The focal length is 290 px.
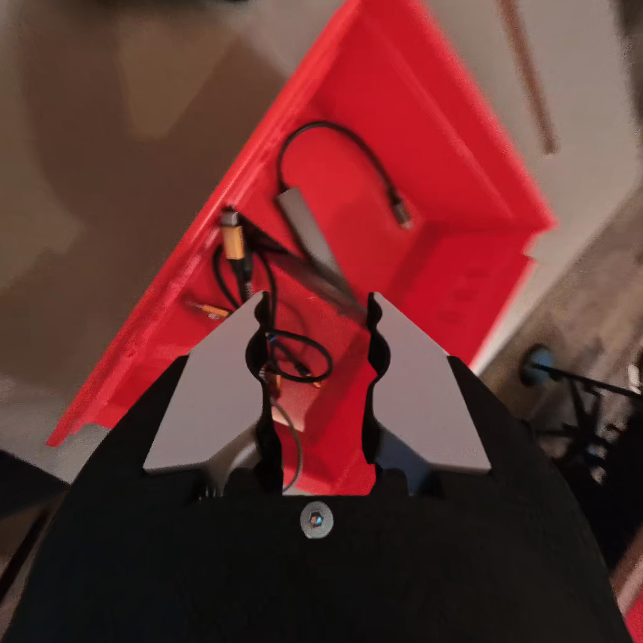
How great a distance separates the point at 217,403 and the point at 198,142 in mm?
216

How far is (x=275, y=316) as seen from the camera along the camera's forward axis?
9.54 inches

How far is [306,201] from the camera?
0.820ft

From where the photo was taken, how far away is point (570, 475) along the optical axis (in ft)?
4.909

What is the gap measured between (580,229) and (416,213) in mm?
294

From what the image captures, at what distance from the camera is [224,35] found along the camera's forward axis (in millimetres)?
208

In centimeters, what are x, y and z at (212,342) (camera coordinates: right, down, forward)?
(-3.7, 0.8, 9.9)

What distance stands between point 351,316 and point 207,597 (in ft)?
0.779

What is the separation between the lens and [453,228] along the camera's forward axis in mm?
290

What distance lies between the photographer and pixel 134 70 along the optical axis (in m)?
0.192

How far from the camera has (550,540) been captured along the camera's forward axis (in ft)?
0.167

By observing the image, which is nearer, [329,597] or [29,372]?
[329,597]

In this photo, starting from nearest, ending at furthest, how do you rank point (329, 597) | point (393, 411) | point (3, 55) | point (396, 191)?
point (329, 597) → point (393, 411) → point (3, 55) → point (396, 191)

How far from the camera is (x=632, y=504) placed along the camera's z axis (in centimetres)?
111.2

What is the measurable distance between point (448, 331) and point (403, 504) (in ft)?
0.713

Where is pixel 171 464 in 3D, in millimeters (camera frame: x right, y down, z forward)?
(-33, 31, 63)

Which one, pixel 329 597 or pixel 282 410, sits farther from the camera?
pixel 282 410

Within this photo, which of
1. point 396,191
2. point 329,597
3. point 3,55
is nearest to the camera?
point 329,597

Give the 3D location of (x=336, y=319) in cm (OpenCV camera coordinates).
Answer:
(1.5, -0.2, 28.1)

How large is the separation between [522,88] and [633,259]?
2306 millimetres

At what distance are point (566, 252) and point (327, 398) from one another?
0.398 meters

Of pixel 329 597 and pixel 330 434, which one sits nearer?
pixel 329 597

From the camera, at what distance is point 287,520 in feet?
0.165
